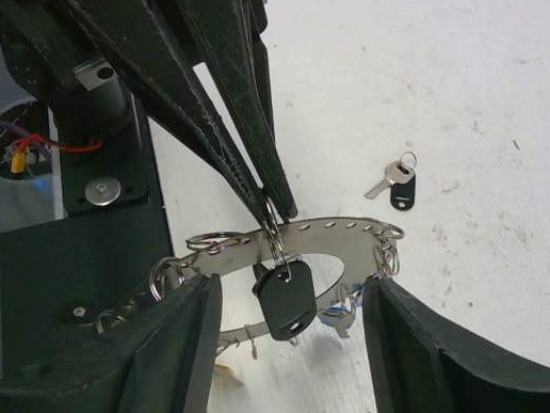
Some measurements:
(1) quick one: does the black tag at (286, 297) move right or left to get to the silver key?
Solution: right
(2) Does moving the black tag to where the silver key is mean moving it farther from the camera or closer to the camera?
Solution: farther
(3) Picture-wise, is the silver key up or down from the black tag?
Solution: up
